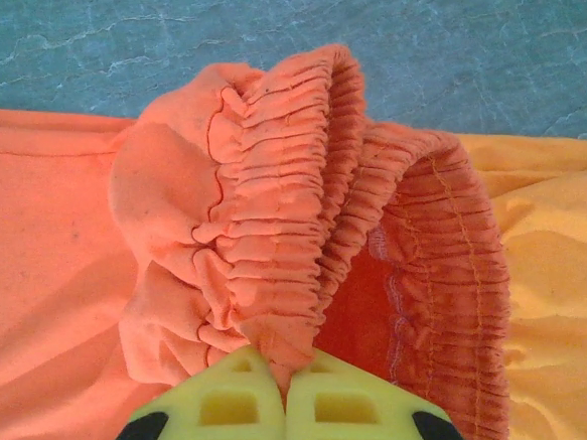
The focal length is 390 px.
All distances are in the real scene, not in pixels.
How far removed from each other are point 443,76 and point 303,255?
0.327 meters

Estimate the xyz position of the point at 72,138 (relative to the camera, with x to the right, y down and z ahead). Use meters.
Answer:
(-0.190, -0.070, 0.335)

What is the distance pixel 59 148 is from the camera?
335 millimetres

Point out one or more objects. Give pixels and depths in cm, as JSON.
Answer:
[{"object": "waistband", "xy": [284, 213], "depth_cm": 8.3}]

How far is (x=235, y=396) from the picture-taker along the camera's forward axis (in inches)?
2.80

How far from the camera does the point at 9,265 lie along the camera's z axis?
33.2cm

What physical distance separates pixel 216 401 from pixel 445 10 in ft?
1.282

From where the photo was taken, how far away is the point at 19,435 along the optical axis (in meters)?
0.302

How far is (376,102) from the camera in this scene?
13.66 inches

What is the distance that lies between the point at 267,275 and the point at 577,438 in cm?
30.5

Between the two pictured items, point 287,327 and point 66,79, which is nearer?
point 287,327

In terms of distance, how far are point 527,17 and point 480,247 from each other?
33.5 centimetres

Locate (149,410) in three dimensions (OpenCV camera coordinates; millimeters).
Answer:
(-24, 31, 64)

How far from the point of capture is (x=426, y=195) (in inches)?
4.87

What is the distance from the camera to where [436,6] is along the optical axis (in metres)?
0.355

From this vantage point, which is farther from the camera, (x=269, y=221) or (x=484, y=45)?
(x=484, y=45)

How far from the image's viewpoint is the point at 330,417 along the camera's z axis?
0.072m

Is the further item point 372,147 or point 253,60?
point 253,60
